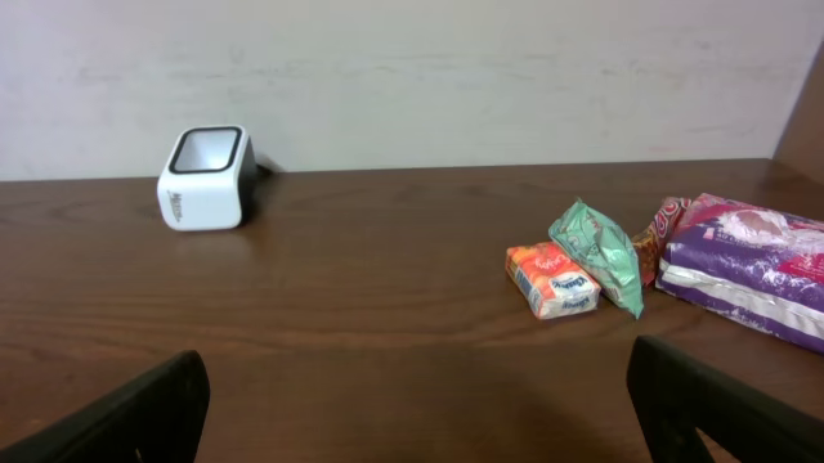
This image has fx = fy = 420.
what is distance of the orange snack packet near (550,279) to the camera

around 13.7 in

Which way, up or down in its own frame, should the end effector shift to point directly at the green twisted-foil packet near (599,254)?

down

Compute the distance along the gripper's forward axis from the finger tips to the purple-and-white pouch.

around 8.1 in

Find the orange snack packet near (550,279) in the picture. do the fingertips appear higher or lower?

lower

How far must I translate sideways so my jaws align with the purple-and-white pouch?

10.1 in to the right

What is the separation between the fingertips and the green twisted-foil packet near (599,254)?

around 11.7 in

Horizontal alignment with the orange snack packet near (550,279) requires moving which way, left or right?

right

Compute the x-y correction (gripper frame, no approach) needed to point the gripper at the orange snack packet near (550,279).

4.6 in to the right and 4.4 in down

